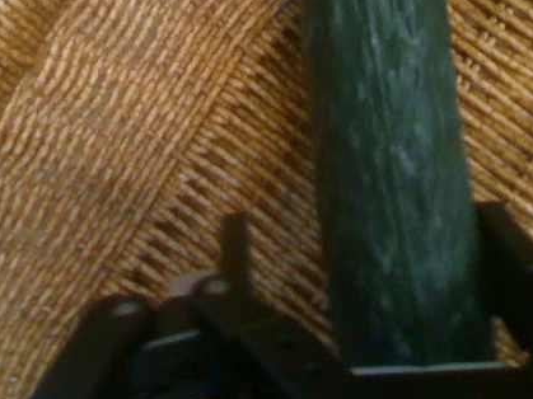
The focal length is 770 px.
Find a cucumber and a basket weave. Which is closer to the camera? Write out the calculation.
Cucumber: at (392, 132), depth ≈ 18.8 cm
Basket weave: at (69, 196), depth ≈ 22.8 cm
Depths: 18.8 < 22.8
Answer: cucumber
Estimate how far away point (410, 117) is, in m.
0.189
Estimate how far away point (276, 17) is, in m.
0.234
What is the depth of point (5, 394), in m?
0.237
